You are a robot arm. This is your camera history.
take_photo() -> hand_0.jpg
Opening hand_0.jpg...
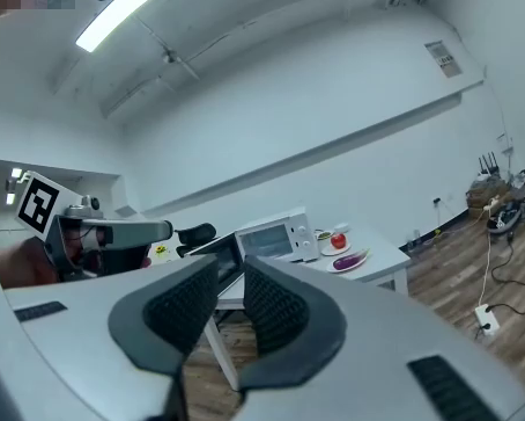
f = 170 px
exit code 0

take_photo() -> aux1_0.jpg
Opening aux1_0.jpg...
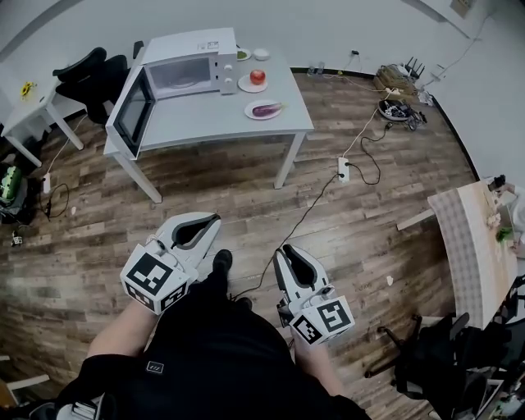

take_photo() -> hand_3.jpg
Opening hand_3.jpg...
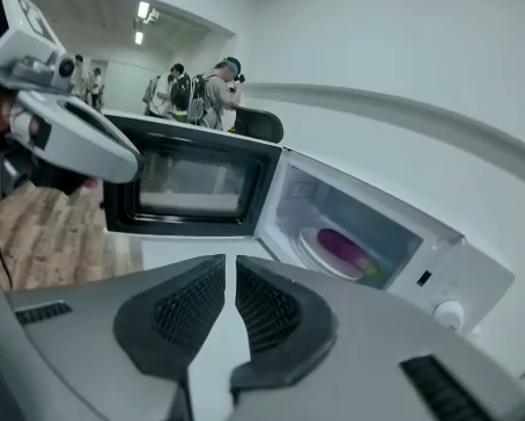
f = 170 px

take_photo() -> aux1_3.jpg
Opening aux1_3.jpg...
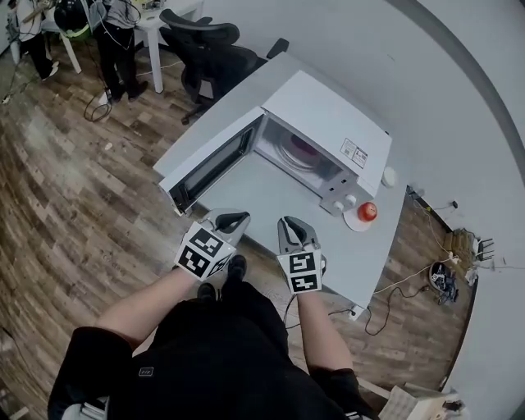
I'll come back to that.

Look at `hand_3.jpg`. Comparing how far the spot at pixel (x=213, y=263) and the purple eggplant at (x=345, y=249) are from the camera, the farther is the purple eggplant at (x=345, y=249).
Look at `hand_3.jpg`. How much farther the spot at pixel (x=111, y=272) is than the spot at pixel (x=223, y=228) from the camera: 0.5 metres.
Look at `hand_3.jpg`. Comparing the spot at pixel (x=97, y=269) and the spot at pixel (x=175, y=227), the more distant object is the spot at pixel (x=97, y=269).
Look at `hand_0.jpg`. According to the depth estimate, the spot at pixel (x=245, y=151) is 2.0 metres from the camera.
